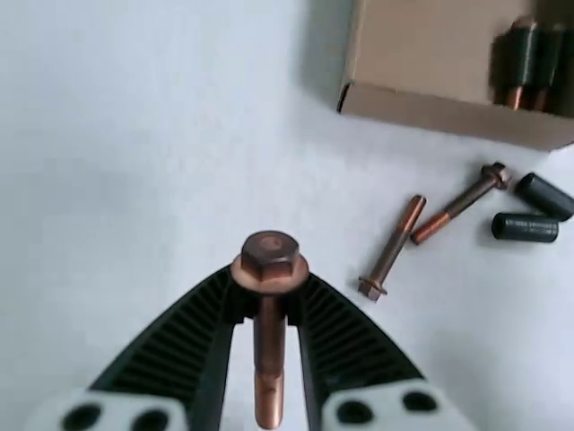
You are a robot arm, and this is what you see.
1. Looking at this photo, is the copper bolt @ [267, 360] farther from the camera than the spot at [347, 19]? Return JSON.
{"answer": false}
